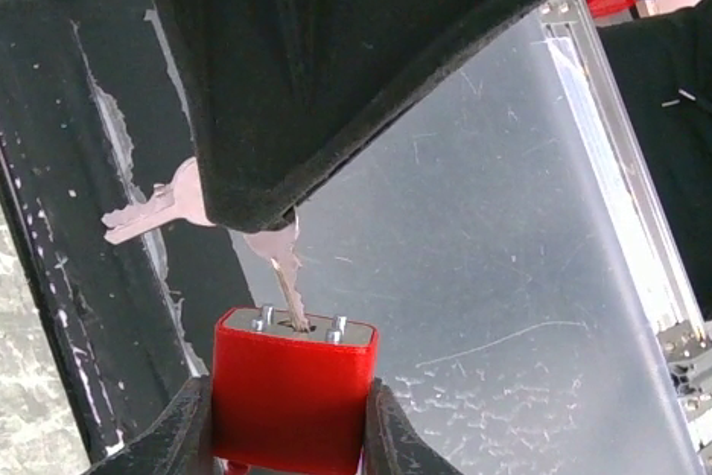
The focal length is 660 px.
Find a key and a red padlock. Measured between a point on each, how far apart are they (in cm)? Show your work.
Key: pixel (174, 203), depth ~ 14.4 cm
Red padlock: pixel (289, 376), depth ~ 13.1 cm
Difference across the image ~ 4.5 cm
Depth difference = 14.4 - 13.1 = 1.3 cm
Straight-line distance = sqrt(difference across the image**2 + depth difference**2) = sqrt(4.5**2 + 1.3**2) = 4.7 cm
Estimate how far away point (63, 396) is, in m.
0.370
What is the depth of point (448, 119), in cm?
54.8
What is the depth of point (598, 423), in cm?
56.5
